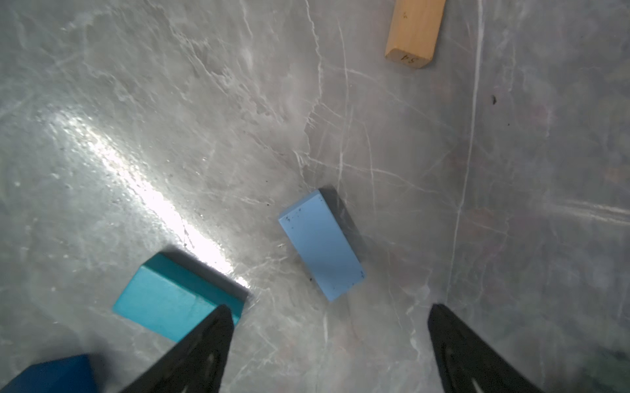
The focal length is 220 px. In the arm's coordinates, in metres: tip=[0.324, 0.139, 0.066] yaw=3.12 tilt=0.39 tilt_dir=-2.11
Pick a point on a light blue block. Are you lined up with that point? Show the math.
Light blue block: pixel (311, 228)
Spot straight below the gripper: (312, 273)
Error right in the picture ≈ -0.001 m
Error up in the picture ≈ 0.027 m
Picture right, in the arm's axes = (cos(yaw), sin(yaw)) = (cos(3.12), sin(3.12)) = (-1.000, 0.022)
Picture up, in the arm's axes = (-sin(yaw), cos(yaw)) = (-0.022, -1.000)
Move = error right × picture right + error up × picture up = -0.001 × (-1.000, 0.022) + 0.027 × (-0.022, -1.000) = (0.000, -0.027) m
New position = tip + move = (0.324, 0.139) + (0.000, -0.027) = (0.324, 0.112) m
Distance to move = √(0.000² + (-0.027)²) = 0.027 m
Lined up (within 0.02 m)? 0.027 ≥ 0.02, so no
